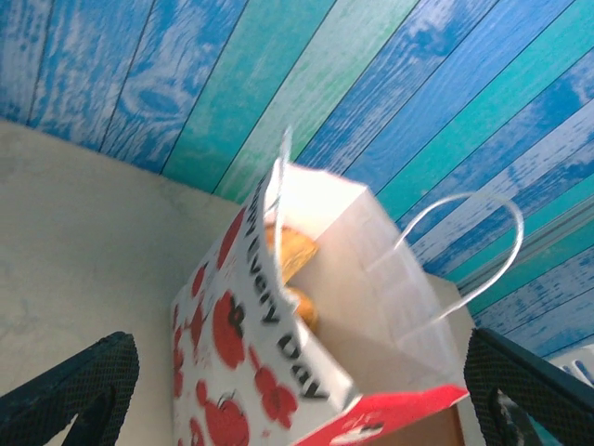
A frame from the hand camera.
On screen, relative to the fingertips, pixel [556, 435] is lower.
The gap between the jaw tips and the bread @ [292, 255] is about 273 mm.
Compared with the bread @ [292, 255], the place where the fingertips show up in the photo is lower.
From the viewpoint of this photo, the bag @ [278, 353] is 220 mm away.
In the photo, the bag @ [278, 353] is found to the left of the gripper.
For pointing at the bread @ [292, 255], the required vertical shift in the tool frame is down.
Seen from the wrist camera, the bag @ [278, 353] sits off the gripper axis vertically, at 98 mm down.
